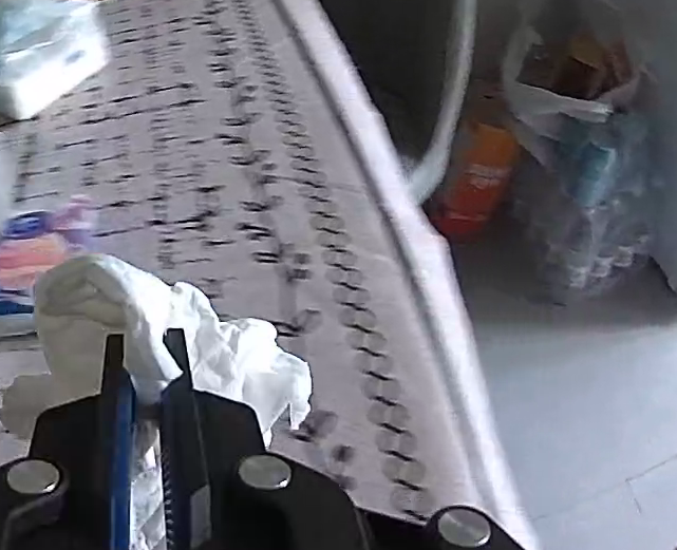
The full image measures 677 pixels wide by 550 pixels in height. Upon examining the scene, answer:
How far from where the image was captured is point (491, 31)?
121.1 centimetres

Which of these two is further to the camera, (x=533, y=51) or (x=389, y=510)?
(x=533, y=51)

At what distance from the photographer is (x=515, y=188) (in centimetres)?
124.3

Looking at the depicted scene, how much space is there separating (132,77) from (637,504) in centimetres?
97.2

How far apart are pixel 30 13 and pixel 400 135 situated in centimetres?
55.0

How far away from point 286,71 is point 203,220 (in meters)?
0.147

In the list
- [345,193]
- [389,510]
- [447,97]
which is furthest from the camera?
[447,97]

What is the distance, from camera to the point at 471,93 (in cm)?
120.9

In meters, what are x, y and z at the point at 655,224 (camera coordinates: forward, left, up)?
(1.172, -0.636, 0.073)

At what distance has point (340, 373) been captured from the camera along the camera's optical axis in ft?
0.828

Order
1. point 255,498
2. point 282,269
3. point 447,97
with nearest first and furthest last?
point 255,498, point 282,269, point 447,97

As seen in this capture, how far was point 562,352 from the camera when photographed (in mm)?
1134

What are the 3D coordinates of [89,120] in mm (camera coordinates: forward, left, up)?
(383, 157, 98)

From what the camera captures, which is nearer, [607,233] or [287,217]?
[287,217]

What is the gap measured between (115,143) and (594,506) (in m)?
0.918

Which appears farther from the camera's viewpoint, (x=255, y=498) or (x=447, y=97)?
(x=447, y=97)

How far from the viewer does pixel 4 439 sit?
0.227m

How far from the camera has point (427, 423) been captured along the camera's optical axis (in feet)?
0.775

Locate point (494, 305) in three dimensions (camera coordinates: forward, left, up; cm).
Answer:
(120.9, -29.9, -6.3)

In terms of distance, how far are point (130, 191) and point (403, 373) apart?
0.179 metres

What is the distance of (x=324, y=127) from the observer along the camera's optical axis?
366 mm

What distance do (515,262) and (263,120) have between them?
39.15 inches

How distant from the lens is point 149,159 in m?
0.350
